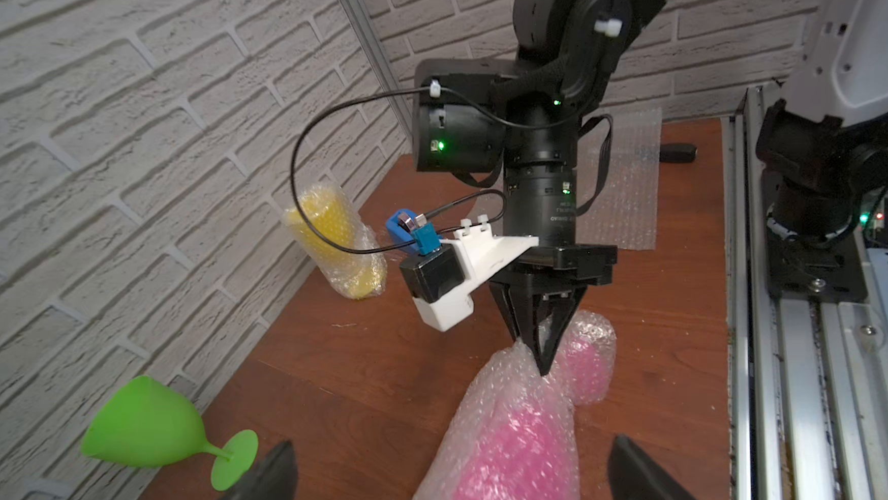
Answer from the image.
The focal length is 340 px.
1. Is the wrap near [497, 394] located at the right of the gripper, in this picture?
yes
2. Depth estimate for the wrap near [497, 394], please. Answer in a sentence.
The depth of the wrap near [497, 394] is 25.0 centimeters.
